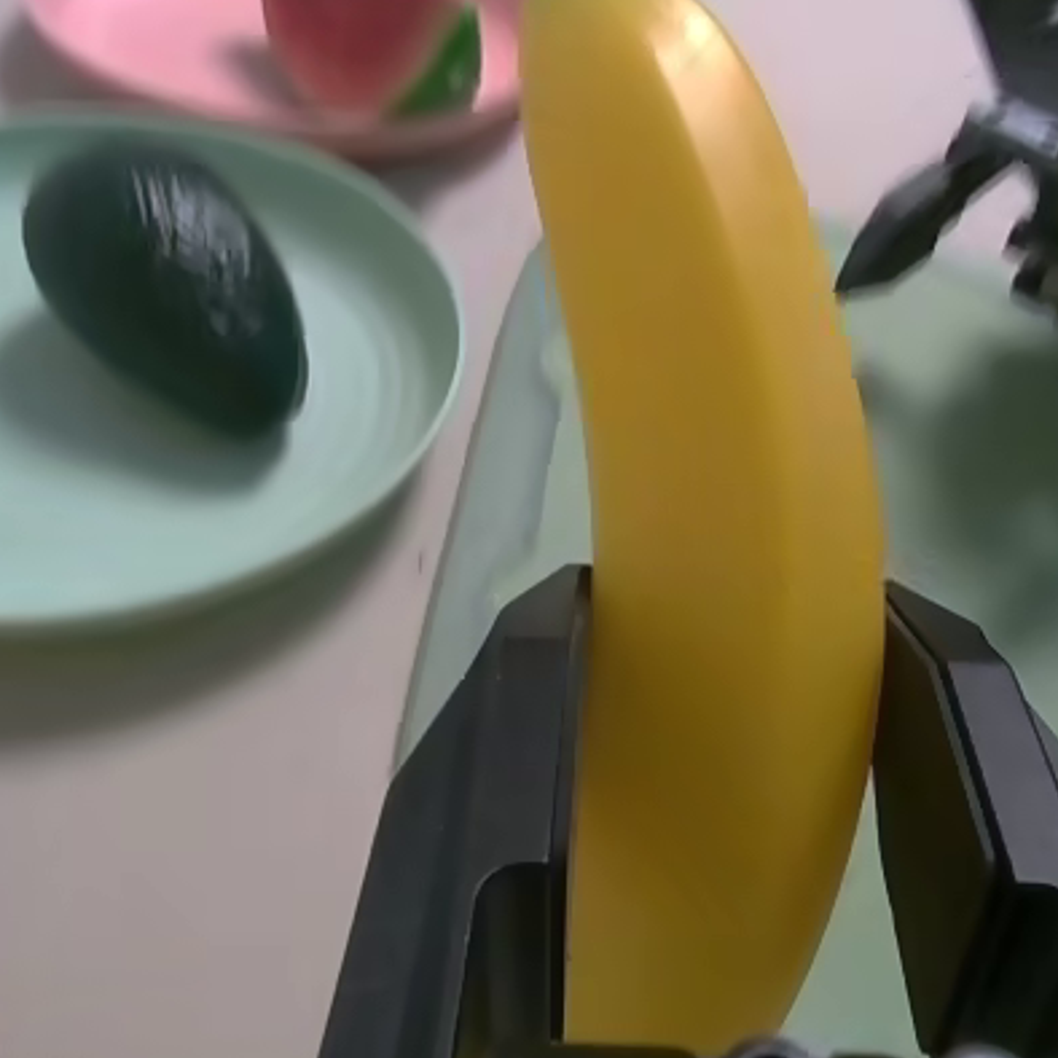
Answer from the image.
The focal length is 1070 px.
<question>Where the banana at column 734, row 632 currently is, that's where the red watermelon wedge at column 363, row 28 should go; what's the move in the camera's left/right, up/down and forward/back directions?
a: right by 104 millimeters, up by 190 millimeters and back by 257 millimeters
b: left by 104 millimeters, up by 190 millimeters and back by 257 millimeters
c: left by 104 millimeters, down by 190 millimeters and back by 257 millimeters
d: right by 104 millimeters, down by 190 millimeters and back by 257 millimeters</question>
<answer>d</answer>
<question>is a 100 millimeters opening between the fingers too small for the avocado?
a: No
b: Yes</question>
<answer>a</answer>
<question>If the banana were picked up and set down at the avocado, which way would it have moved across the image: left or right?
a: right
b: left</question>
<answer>b</answer>
